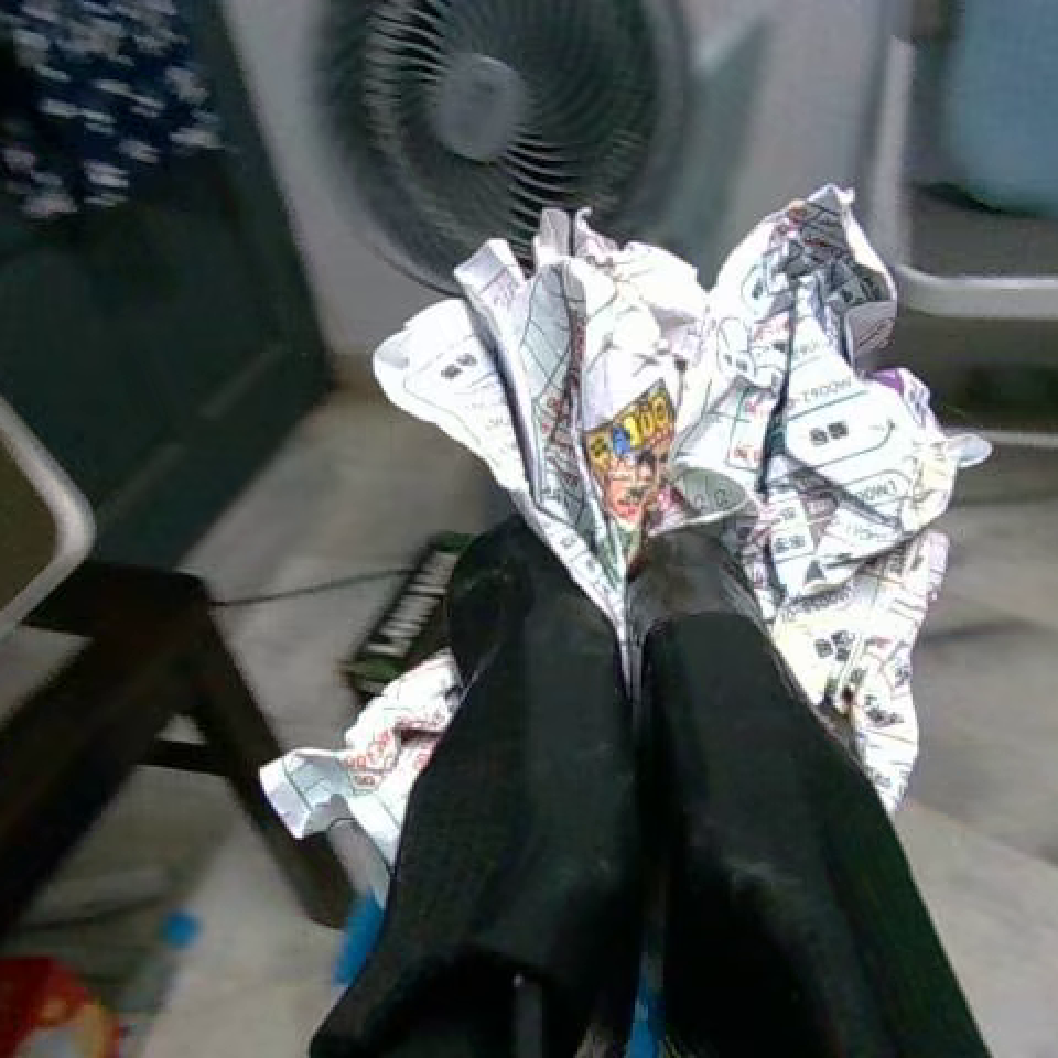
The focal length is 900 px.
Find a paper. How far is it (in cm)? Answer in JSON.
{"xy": [638, 402], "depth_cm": 9.3}
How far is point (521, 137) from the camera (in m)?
0.56
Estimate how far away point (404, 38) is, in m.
0.56
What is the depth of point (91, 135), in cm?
95.4
